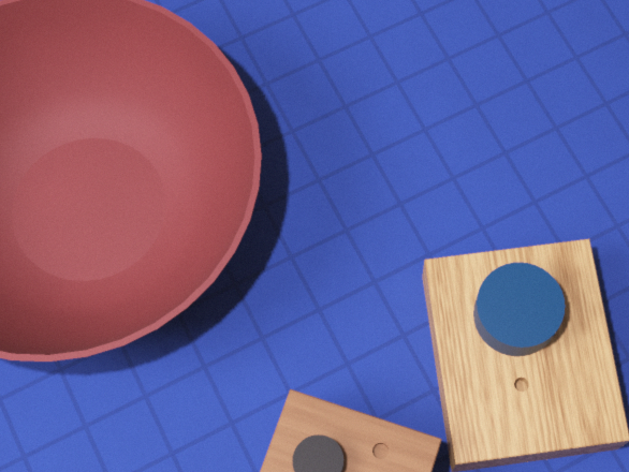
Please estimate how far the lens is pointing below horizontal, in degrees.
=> 70 deg.
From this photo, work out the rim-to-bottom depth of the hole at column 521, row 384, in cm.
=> 0.7 cm.
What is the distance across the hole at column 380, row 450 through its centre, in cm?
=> 0.7 cm.
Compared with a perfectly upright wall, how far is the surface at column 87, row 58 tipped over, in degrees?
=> 36 deg.
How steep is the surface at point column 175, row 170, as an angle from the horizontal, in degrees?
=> 14 deg.
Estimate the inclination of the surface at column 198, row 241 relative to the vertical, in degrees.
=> 47 deg.
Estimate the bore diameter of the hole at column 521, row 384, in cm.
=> 0.7 cm.
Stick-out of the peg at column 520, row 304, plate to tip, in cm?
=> 1.8 cm.
